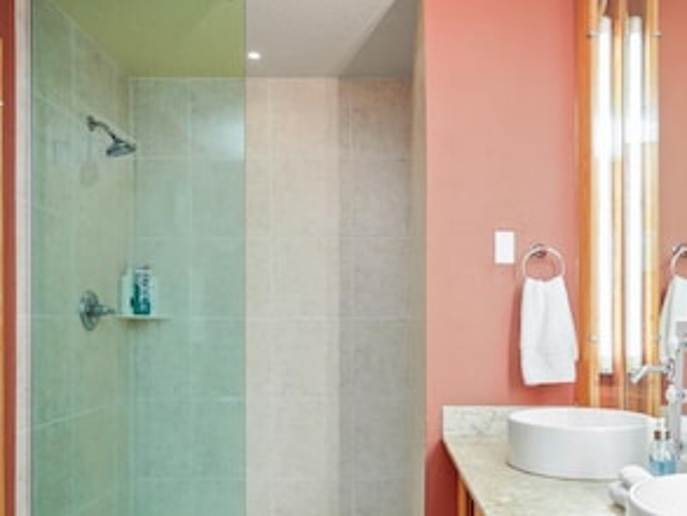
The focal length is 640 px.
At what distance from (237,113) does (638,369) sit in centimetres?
176

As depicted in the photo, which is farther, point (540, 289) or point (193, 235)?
point (193, 235)

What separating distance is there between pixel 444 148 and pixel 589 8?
620 mm

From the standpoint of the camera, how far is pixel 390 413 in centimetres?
309

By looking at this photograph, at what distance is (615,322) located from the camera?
75.4 inches

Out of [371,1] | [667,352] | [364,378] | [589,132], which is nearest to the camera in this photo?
[667,352]

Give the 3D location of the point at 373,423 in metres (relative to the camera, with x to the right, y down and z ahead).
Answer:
(0.16, 0.84, 3.09)

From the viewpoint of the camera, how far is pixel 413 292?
8.64ft

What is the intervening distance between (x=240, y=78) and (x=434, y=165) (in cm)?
90

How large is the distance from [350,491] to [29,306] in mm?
1653

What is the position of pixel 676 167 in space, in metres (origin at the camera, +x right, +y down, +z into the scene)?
(0.85, -0.22, 1.59)

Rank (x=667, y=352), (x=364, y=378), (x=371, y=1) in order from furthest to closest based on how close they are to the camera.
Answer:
1. (x=364, y=378)
2. (x=371, y=1)
3. (x=667, y=352)

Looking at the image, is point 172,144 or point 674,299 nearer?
point 674,299

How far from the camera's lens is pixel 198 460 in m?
2.60

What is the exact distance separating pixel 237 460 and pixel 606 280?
1.59 m

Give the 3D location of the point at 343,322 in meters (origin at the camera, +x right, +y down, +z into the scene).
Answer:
(0.01, 0.34, 3.16)

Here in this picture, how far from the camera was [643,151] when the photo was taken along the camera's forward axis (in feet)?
5.75

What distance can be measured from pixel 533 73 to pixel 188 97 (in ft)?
4.35

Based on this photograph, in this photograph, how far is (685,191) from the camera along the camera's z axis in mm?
1562

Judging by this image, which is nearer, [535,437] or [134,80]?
[535,437]

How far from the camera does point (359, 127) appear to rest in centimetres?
326

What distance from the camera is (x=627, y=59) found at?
1870mm

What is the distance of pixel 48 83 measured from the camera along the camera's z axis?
2.55m
